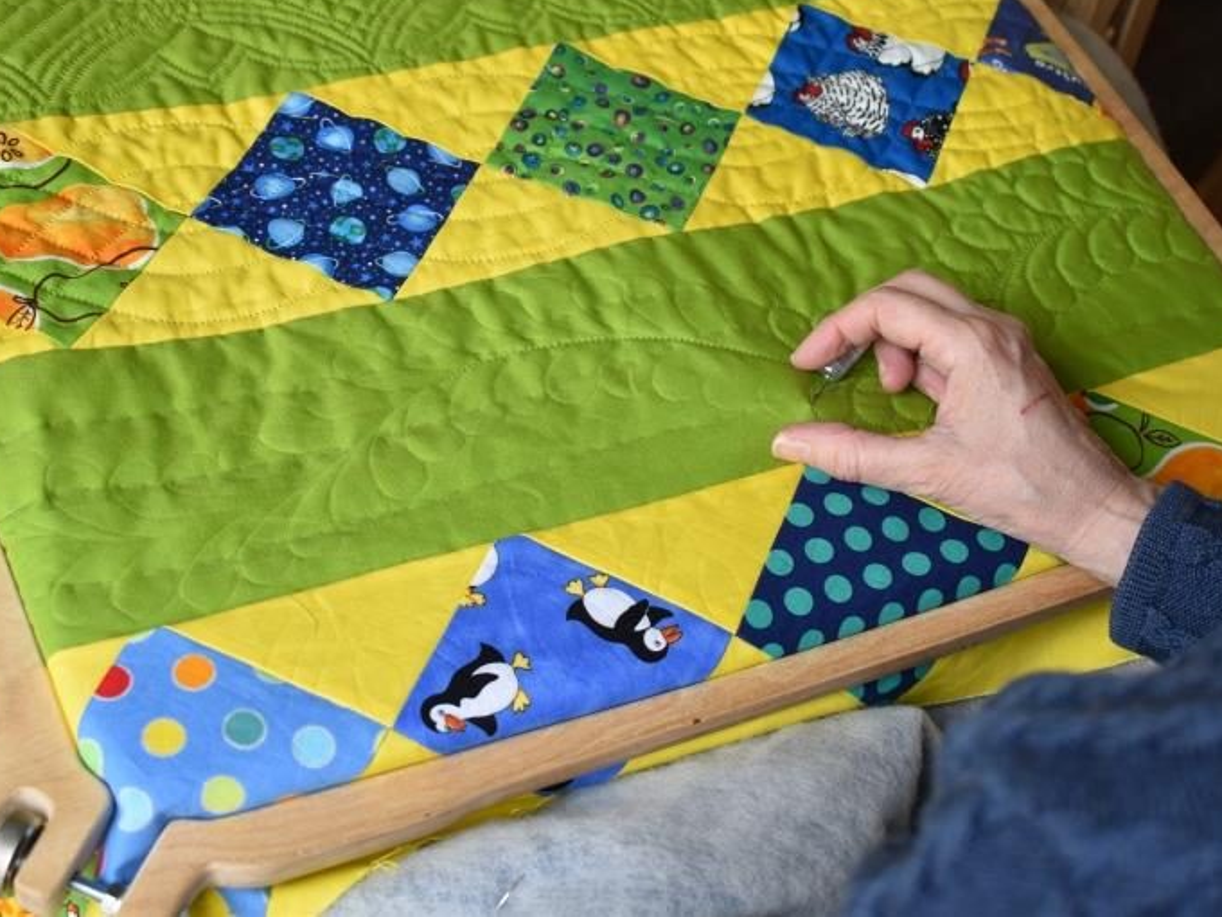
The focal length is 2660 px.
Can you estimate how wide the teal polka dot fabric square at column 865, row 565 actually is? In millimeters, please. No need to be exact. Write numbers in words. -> one hundred thirteen millimetres
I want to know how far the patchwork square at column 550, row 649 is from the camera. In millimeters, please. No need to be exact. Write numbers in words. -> one thousand twelve millimetres
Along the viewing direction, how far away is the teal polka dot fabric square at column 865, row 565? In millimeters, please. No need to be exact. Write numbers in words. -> one thousand sixty-three millimetres
